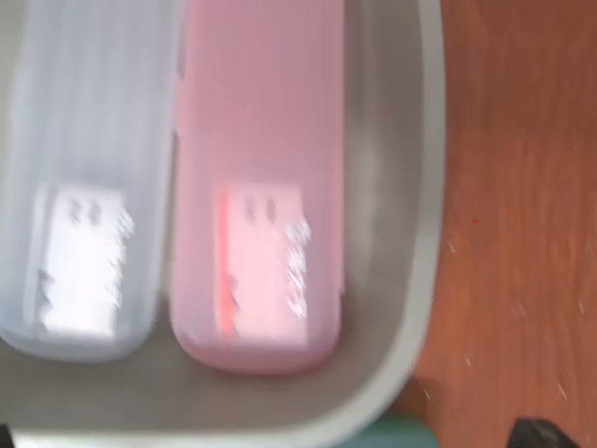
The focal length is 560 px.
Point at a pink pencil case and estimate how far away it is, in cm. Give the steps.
Position in the image: (254, 291)
Endpoints: (178, 118), (343, 125)
Size in pixels = sqrt((343 - 178)^2 + (125 - 118)^2) = 165 px
True size ≈ 7.1 cm
Distance from the camera = focal length * true size / size in pixels = 560 * 7.1 / 165 = 24.1 cm
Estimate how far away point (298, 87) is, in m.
0.24
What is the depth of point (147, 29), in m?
0.27
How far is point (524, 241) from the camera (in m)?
0.27
